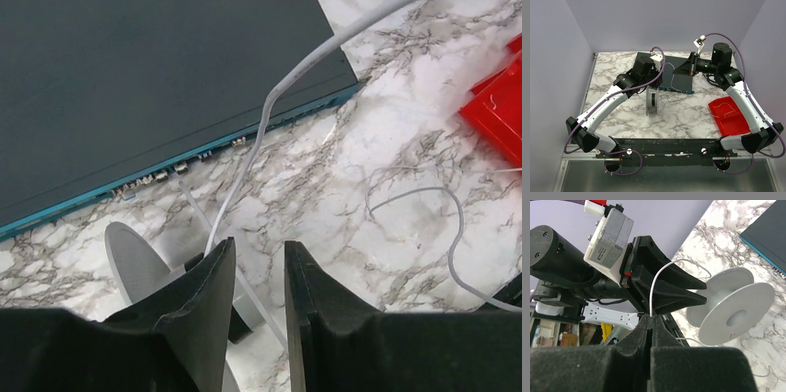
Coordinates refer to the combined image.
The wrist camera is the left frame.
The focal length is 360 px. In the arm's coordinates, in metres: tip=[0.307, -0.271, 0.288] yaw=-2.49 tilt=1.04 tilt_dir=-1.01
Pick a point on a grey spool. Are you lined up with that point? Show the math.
Grey spool: pixel (132, 261)
Where the gripper would land if lowered straight down: (237, 259)
Gap right in the picture ≈ -0.082 m
Gap up in the picture ≈ -0.003 m
Picture right, in the arm's axes = (cos(yaw), sin(yaw)) = (cos(-2.49), sin(-2.49)) = (-0.795, -0.606)
Picture up, in the arm's axes = (-sin(yaw), cos(yaw)) = (0.606, -0.795)
Move = gap right × picture right + gap up × picture up = -0.082 × (-0.795, -0.606) + (-0.003) × (0.606, -0.795) = (0.063, 0.052) m
Goal = tip + move = (0.307, -0.271) + (0.063, 0.052) = (0.370, -0.219) m
Distance to move = √(0.063² + 0.052²) = 0.082 m
Lined up (within 0.02 m)? 0.082 ≥ 0.02, so no
